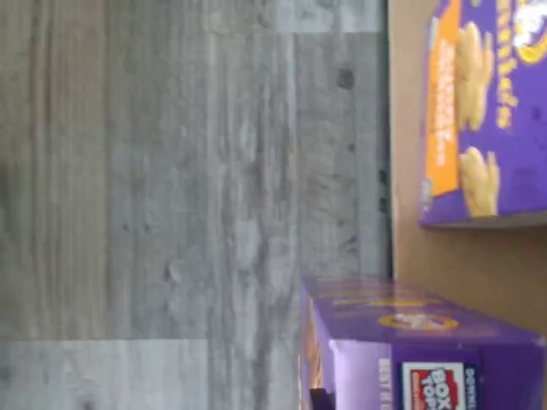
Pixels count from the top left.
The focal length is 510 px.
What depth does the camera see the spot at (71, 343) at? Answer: 41.2 centimeters
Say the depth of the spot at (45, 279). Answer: 41.5 centimeters
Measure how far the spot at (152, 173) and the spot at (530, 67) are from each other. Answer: 30.3 centimeters
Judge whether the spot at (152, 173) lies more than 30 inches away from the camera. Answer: no
